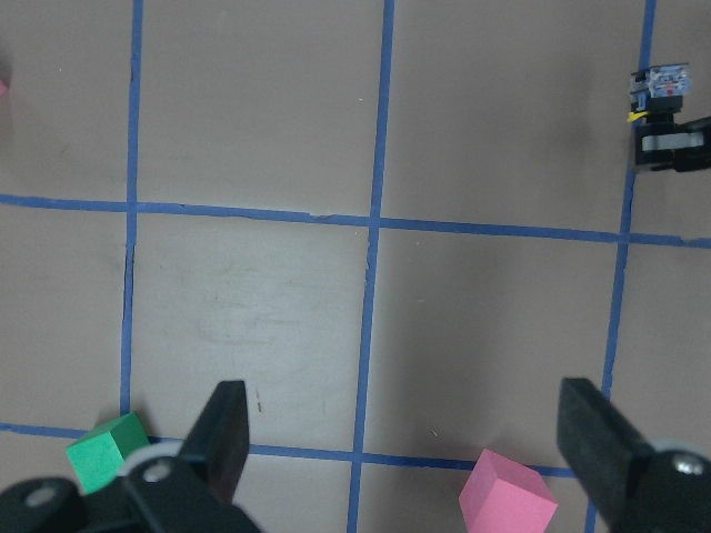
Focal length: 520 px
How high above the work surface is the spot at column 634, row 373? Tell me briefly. Its height is 0 millimeters.
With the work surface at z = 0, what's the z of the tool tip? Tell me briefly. The tips are 347 millimeters up.
